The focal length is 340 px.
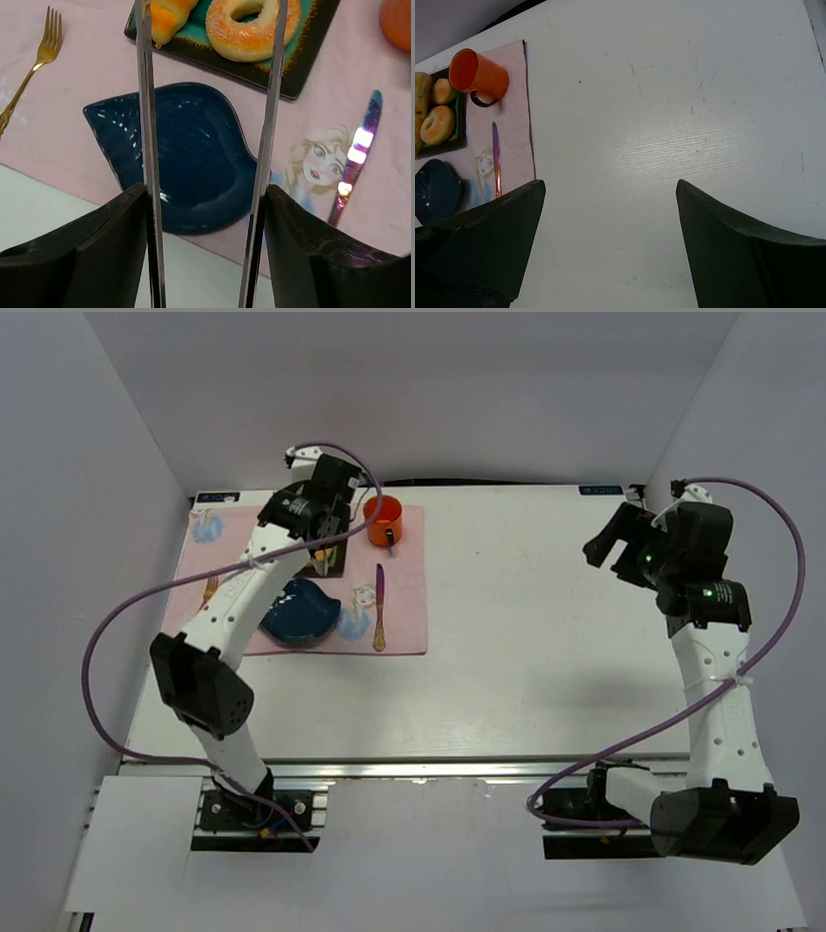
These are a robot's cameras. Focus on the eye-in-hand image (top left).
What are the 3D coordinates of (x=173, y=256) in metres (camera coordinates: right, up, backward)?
(-0.037, -0.121, -0.402)

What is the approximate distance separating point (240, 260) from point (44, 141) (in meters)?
0.277

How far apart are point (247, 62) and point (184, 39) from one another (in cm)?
7.7

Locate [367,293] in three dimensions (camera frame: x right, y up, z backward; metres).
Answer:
(0.023, -0.020, -0.047)

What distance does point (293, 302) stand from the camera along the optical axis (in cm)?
8.9

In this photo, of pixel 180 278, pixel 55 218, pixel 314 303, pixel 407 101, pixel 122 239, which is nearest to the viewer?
pixel 314 303

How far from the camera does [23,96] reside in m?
0.431

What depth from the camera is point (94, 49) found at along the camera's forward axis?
412mm

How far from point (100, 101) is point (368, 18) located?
1.005 feet

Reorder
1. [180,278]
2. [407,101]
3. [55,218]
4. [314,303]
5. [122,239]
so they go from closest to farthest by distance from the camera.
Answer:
1. [314,303]
2. [122,239]
3. [407,101]
4. [180,278]
5. [55,218]

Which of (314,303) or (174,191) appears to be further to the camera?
(174,191)

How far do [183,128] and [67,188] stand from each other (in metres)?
0.166

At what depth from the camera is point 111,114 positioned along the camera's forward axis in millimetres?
387

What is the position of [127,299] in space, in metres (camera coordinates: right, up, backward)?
(-0.026, -0.049, -0.116)

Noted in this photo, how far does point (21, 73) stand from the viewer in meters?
0.431

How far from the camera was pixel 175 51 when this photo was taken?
37.9 centimetres

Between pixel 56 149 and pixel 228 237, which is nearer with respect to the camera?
pixel 228 237

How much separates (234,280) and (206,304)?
0.144 ft

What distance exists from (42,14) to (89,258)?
428mm

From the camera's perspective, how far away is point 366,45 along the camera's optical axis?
1.167 ft

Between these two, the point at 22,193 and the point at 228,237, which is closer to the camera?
the point at 228,237

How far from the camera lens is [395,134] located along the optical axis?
353mm

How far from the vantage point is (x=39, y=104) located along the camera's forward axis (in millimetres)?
428
